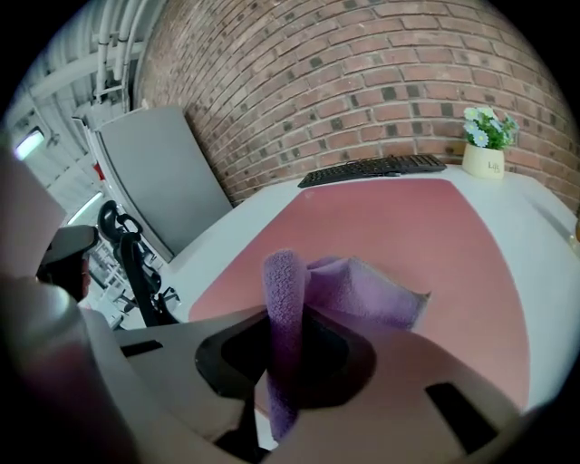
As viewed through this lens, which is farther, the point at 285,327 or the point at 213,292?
the point at 213,292

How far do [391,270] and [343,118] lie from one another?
499mm

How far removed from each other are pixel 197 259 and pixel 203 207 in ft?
1.817

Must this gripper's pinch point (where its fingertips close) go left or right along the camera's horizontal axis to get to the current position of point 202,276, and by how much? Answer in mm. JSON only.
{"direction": "left", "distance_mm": 173}

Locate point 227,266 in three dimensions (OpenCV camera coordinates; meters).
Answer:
(-0.120, 0.056, 0.242)

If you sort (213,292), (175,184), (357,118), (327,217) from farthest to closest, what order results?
(175,184) > (357,118) > (327,217) > (213,292)

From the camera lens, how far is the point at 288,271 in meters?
0.093

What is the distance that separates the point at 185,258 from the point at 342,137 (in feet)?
2.186

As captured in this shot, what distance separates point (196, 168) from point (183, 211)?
0.900 feet

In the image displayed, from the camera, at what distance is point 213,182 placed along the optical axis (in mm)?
778

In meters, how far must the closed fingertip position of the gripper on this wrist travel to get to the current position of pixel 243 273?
0.127

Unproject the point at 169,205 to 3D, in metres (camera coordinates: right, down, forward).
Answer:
(-0.646, -0.170, 0.579)

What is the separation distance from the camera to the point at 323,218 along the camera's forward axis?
25.1 cm

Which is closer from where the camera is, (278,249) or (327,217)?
(278,249)

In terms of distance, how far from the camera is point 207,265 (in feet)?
0.908

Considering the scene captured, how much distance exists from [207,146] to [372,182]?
38.22 inches

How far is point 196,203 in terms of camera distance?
704mm

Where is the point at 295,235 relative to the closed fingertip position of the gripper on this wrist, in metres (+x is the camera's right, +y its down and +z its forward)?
(0.017, -0.056, 0.135)

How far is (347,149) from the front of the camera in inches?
16.67

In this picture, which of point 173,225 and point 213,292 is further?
point 173,225

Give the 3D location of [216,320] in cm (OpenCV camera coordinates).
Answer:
(-4.5, 5.1, 7.0)

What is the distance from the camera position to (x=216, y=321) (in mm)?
69

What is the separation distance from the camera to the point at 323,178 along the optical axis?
1.339 ft

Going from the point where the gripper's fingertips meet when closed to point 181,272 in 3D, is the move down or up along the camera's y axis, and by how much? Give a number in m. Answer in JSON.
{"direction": "down", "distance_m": 0.041}

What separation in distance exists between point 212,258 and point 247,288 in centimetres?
16.6

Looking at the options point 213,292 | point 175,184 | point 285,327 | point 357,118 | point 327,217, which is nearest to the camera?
point 285,327

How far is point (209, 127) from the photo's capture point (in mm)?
610
